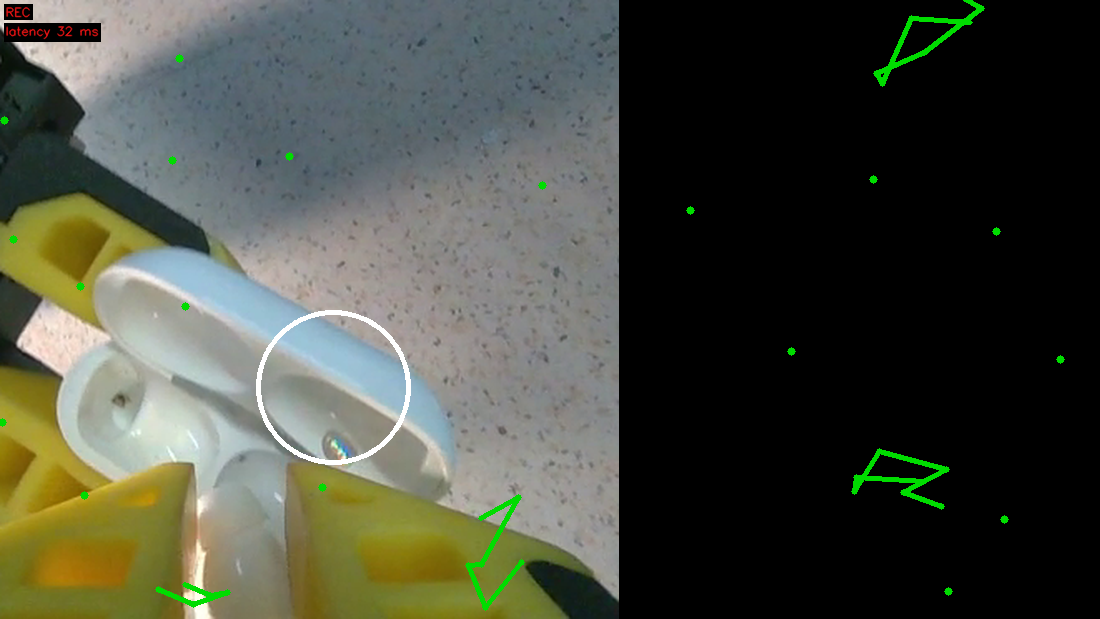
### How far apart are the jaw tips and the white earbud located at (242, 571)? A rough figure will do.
10 mm

